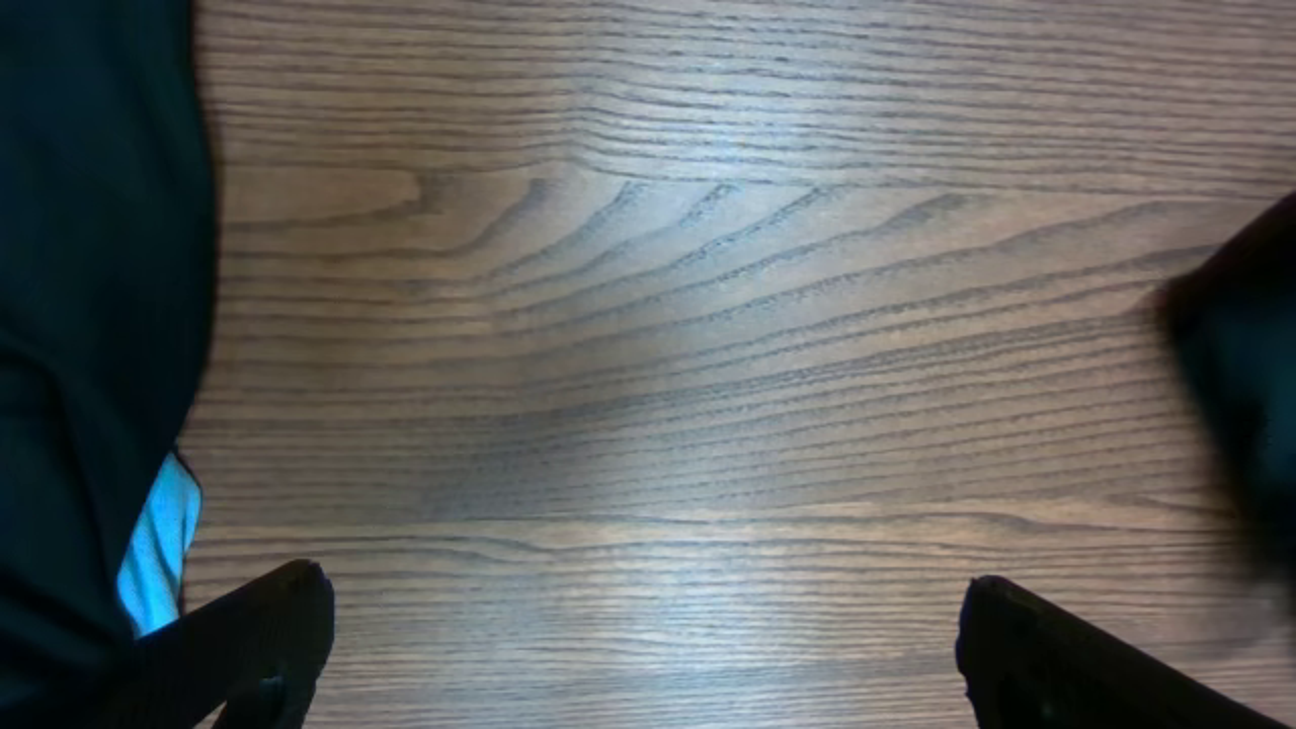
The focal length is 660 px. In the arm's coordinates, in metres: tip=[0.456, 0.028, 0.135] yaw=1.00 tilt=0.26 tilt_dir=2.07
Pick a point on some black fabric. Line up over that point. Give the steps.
Black fabric: pixel (106, 169)
Going straight down, the gripper lands at: (597, 370)
Error right in the picture ≈ -0.140 m
Error up in the picture ≈ 0.065 m
Picture right, in the arm's axes = (cos(yaw), sin(yaw)) = (cos(1.00), sin(1.00)) = (0.540, 0.841)
Picture up, in the arm's axes = (-sin(yaw), cos(yaw)) = (-0.841, 0.540)
Move = error right × picture right + error up × picture up = -0.140 × (0.540, 0.841) + 0.065 × (-0.841, 0.540) = (-0.130, -0.083) m
Target = tip + move = (0.456, 0.028) + (-0.130, -0.083) = (0.326, -0.055) m
Length of the move = √((-0.130)² + (-0.083)²) = 0.154 m
Lined up already (within 0.02 m)? 0.154 ≥ 0.02, so no
